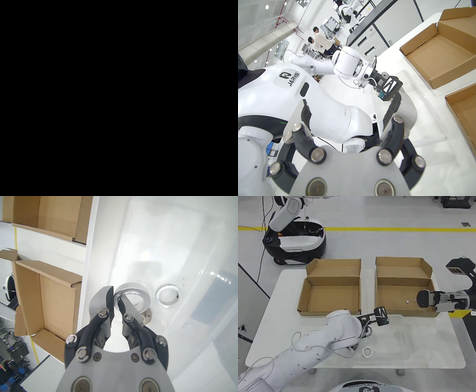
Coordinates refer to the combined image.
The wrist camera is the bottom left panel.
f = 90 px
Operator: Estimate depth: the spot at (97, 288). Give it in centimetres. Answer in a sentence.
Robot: Relative to the camera, the spot at (97, 288) sits at a depth of 24.1 centimetres.
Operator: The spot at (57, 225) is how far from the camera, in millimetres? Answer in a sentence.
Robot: Measured from the camera, the spot at (57, 225) is 219 millimetres away.
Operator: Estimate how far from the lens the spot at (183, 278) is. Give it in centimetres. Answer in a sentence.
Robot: From where the picture was taken, the spot at (183, 278) is about 17.2 centimetres away.
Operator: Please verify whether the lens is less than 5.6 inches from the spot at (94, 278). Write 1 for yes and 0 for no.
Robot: 0
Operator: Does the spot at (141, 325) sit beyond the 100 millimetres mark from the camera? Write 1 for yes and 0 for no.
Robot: 0
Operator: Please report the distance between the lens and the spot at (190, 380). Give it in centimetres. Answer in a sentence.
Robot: The distance between the lens and the spot at (190, 380) is 24.6 centimetres.
